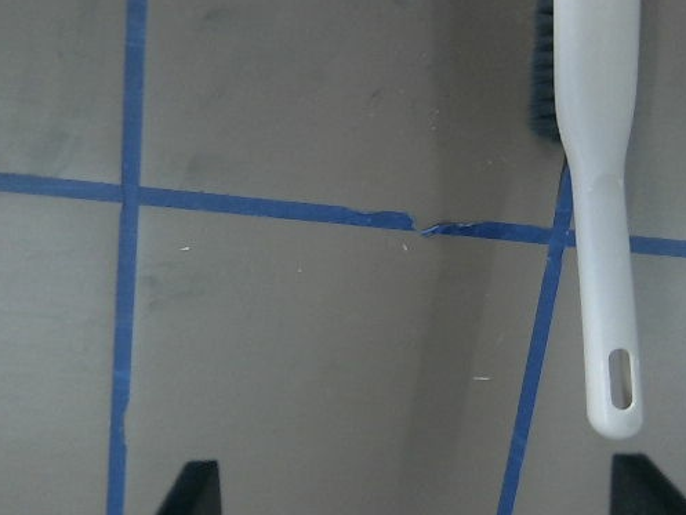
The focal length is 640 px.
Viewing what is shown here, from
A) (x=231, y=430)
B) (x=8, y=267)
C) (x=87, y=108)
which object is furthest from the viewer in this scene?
(x=231, y=430)

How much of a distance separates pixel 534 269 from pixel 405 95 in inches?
4.90

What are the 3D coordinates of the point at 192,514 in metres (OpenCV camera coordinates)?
(-0.028, 0.049, 0.124)

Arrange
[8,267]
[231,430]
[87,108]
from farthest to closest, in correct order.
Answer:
[231,430]
[8,267]
[87,108]

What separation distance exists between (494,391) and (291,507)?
144 mm

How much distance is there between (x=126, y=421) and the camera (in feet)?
1.251

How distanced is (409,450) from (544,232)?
155 mm

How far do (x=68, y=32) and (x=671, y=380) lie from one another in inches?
15.52

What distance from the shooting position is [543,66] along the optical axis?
333 millimetres

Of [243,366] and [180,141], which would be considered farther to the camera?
[243,366]

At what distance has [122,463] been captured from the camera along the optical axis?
1.274 feet

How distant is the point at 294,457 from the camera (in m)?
0.391

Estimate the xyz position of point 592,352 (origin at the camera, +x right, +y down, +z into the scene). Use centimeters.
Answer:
(11.7, 4.5, 29.5)

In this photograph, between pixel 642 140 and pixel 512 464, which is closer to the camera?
pixel 642 140

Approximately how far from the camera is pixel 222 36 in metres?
0.326

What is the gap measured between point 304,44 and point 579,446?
29.1 cm

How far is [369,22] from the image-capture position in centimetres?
32.6

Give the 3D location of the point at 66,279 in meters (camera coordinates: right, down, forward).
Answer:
(-0.151, 0.012, 0.357)

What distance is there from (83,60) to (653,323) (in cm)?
35.1

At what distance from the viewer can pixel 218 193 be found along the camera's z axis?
1.138ft

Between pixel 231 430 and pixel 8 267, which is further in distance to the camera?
pixel 231 430

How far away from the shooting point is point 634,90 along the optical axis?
28.8cm

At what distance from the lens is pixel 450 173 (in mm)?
347
